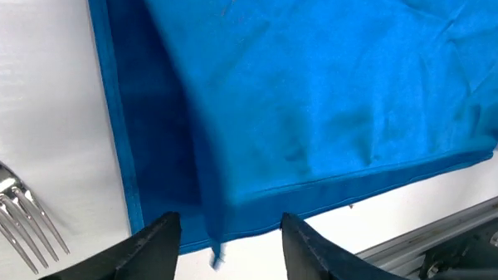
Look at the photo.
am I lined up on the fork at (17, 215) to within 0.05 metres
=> No.
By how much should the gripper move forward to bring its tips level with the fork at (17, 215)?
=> Close to 16 millimetres.
